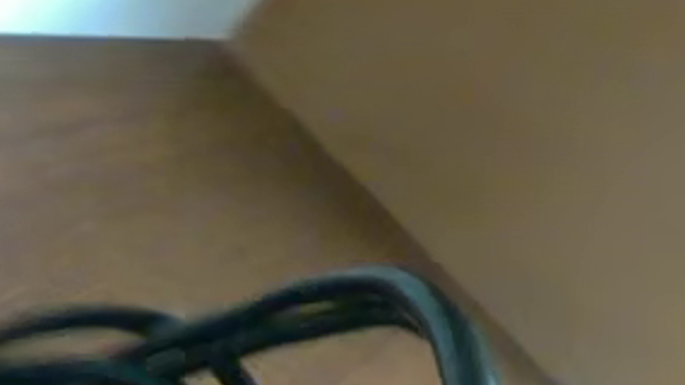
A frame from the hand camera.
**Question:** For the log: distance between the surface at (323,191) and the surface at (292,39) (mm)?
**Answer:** about 231 mm

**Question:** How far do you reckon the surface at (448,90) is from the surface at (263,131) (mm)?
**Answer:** about 232 mm

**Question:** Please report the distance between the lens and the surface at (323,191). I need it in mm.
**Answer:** about 933 mm

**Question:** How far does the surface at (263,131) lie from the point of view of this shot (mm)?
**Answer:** about 943 mm

